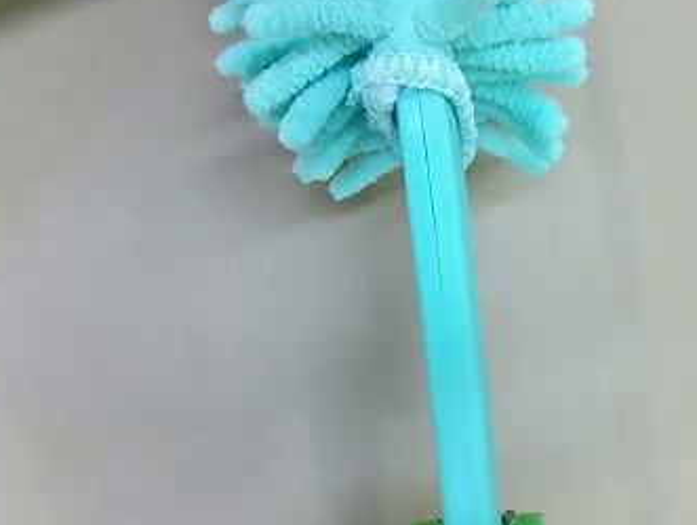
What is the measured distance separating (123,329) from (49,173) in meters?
0.053

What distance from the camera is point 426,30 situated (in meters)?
0.141

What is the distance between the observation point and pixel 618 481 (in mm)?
211

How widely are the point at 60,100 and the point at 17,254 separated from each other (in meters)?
0.048

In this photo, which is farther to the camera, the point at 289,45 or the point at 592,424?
the point at 592,424

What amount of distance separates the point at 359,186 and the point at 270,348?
5.8 centimetres

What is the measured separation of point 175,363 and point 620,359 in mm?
130

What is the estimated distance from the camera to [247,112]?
0.732 feet

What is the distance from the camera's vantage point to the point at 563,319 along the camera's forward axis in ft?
0.712

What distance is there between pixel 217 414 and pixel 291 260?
4.8 cm

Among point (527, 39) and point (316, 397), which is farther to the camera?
point (316, 397)

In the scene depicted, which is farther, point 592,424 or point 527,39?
point 592,424

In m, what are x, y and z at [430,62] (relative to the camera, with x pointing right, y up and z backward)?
(0.014, 0.036, -0.135)

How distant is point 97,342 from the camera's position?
21.3 centimetres

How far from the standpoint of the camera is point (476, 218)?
220mm

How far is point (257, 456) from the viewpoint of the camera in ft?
0.689

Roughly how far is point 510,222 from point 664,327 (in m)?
0.057

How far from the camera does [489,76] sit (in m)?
0.151

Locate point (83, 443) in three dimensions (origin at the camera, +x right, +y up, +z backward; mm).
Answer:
(-78, -51, -209)

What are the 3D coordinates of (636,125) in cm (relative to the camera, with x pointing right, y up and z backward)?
(8.9, 4.5, -22.6)

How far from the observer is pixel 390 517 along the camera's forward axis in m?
0.208
